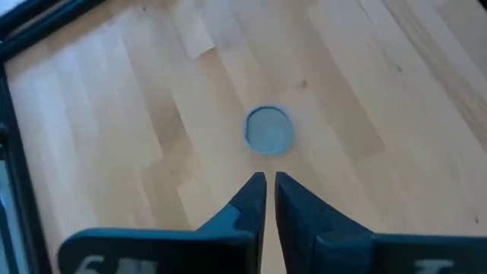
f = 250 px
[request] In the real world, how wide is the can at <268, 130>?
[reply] 0.067 metres
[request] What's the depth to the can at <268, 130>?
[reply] 0.343 metres
